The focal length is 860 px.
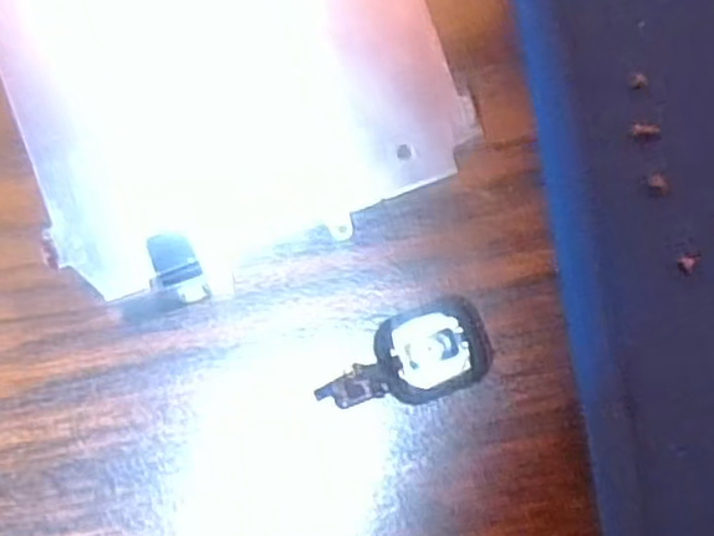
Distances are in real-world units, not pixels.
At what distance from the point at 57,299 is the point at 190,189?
0.025 metres

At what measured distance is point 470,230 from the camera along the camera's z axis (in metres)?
0.116

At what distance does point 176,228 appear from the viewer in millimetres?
122

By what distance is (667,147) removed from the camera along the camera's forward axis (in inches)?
4.39

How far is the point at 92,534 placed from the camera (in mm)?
122

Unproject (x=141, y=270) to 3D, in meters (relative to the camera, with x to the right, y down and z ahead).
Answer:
(-0.030, 0.001, 0.122)

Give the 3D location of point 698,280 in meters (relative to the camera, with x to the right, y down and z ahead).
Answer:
(0.044, 0.002, 0.110)

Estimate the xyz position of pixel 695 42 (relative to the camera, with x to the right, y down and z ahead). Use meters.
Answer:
(0.044, -0.028, 0.112)

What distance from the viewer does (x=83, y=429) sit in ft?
0.404

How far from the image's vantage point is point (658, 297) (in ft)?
0.361

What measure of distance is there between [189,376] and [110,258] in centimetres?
2.0

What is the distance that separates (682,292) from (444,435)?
0.036m

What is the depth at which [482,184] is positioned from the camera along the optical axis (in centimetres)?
11.7

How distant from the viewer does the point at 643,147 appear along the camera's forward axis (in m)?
0.112

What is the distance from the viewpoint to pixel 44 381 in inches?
4.88

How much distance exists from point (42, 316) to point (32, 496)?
2.6cm
